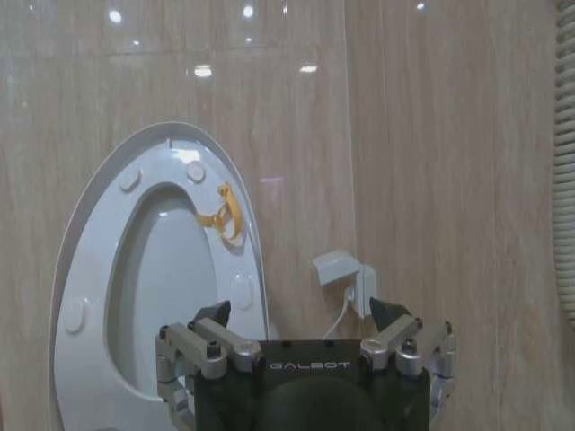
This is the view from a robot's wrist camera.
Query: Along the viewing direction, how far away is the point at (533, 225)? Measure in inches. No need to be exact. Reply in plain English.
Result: In this image, the depth of the point at (533, 225) is roughly 12 in.
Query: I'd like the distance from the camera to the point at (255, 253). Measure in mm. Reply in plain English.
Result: The point at (255, 253) has a depth from the camera of 543 mm.
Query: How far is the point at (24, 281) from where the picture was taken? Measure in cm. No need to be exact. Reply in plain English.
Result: The z-distance from the camera to the point at (24, 281) is 79 cm.
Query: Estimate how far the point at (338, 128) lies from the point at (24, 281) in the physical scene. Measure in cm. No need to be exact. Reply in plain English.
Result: In the real scene, the point at (24, 281) and the point at (338, 128) are separated by 94 cm, point to point.
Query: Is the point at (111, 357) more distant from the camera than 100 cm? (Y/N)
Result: N.
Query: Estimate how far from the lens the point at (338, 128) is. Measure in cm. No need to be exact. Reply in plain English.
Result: The range from the camera to the point at (338, 128) is 89 cm.
